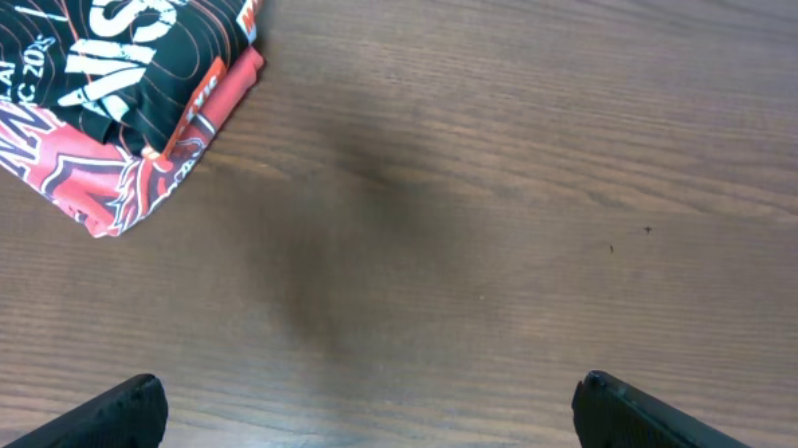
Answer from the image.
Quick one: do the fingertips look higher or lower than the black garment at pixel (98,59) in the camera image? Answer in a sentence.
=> In the camera image, the fingertips appear lower than the black garment at pixel (98,59).
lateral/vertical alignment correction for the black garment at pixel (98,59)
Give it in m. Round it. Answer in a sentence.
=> The horizontal and vertical correction to target the black garment is 0.17 metres to the left and 0.06 metres up.
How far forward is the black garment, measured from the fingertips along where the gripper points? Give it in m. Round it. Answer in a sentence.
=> In the gripper's forward direction, the gap from the tips to the black garment measures 0.21 metres.
